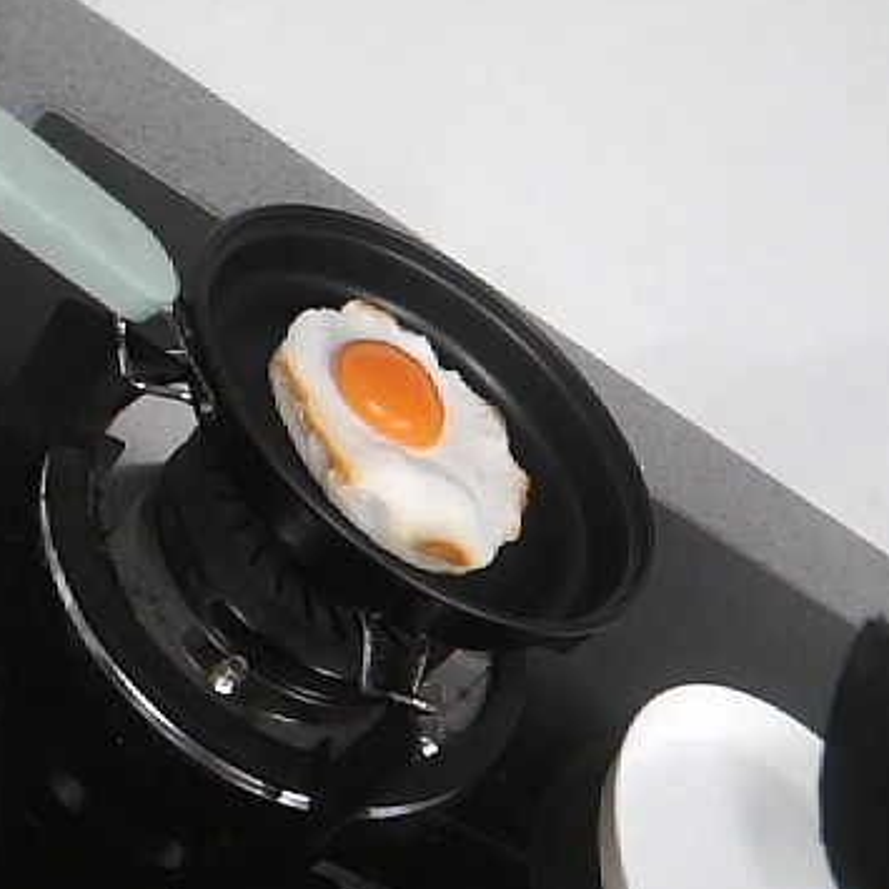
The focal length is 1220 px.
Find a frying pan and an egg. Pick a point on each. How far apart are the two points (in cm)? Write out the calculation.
Frying pan: at (554, 587), depth: about 37.8 cm
Egg: at (409, 452), depth: about 36.7 cm
Offset across the image: about 6.1 cm
Depth offset = 37.8 - 36.7 = 1.1 cm
Distance = sqrt(offset across the image^2 + depth offset^2) = sqrt(6.1^2 + 1.1^2) = 6.2 cm
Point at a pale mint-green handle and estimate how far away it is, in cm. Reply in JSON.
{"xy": [13, 181], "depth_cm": 26.1}
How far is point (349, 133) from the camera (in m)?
0.599
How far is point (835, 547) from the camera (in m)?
0.714
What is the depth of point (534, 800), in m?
0.419
